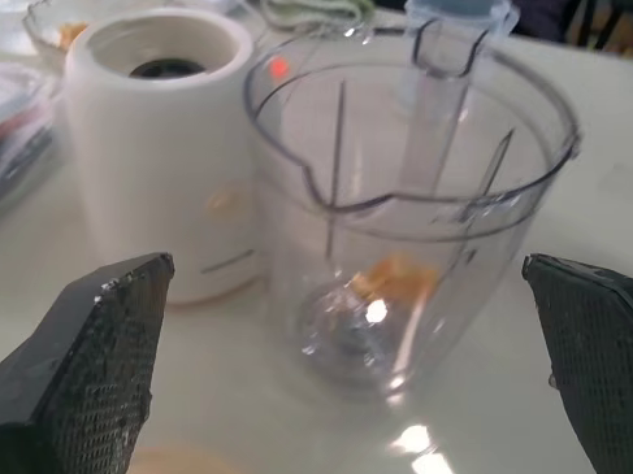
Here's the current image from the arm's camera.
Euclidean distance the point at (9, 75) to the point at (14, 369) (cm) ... 45
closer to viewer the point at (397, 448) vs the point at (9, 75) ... point at (397, 448)
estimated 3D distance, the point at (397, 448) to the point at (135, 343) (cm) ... 25
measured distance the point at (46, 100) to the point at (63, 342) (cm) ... 43
